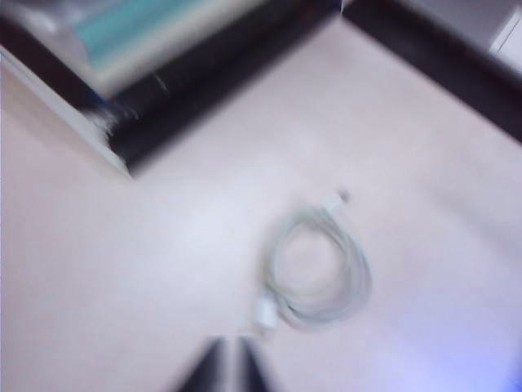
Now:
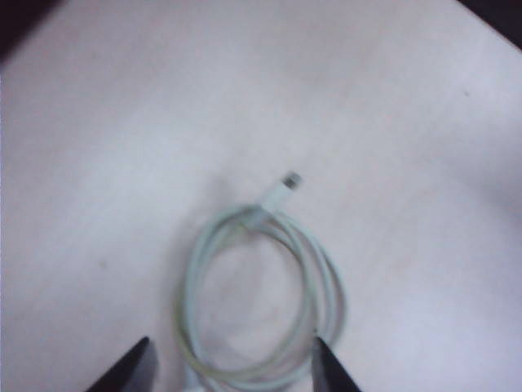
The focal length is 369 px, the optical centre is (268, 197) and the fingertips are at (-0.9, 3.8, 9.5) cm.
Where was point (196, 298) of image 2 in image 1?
[280, 257]
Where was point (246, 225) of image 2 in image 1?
[315, 220]
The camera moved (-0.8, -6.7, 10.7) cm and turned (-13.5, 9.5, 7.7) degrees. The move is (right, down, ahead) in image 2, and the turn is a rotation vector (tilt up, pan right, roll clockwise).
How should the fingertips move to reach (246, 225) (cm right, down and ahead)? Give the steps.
Match in image 1: (315, 220)
Lens distortion: small
Corrected for the turn = (315, 220) rotated by (13.5, -9.5, -7.7) degrees = (250, 130)
Disparity in y = 130 − 225 = -95 px
Pixels from centre = 130 − 197 = -67 px
Depth = (focal length × move down − pixels from centre × move ahead) ÷ disparity = (369 × (-6.7) − (-67) × 10.7) ÷ (-95) = (-2472.3 − (-716.9)) ÷ (-95) = -1755.4 ÷ (-95) = 18.5 cm
Right of the camera = (x − centre x) × depth ÷ focal length = (246 − 268) × 18.5 ÷ 369 = -1.1 cm
Down from the camera = (y − centre y) × depth ÷ focal length = (225 − 197) × 18.5 ÷ 369 = 1.4 cm
Offset = (right, down, depth) − fingertips = (-1.1, 1.4, 18.5) − (-0.9, 3.8, 9.5) = (-0.2, -2.4, 9.0) cm
Between the fingers? no
